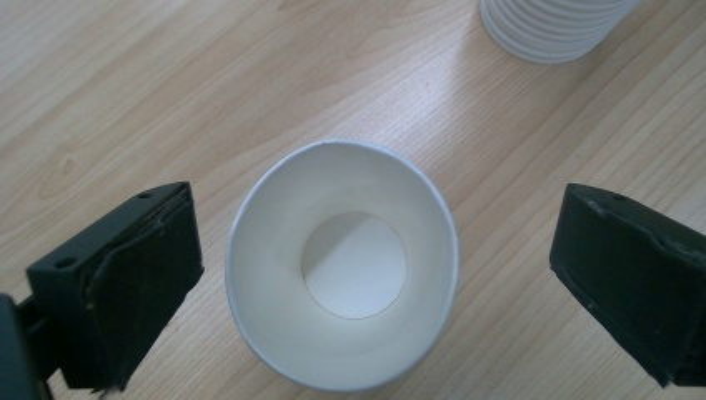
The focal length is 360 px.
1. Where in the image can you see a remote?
I don't see any remote in this image.
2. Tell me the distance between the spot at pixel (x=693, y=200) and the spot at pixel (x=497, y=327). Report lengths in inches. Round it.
about 5 inches
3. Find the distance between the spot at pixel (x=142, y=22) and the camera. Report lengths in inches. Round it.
about 9 inches
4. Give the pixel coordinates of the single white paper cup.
(x=345, y=275)
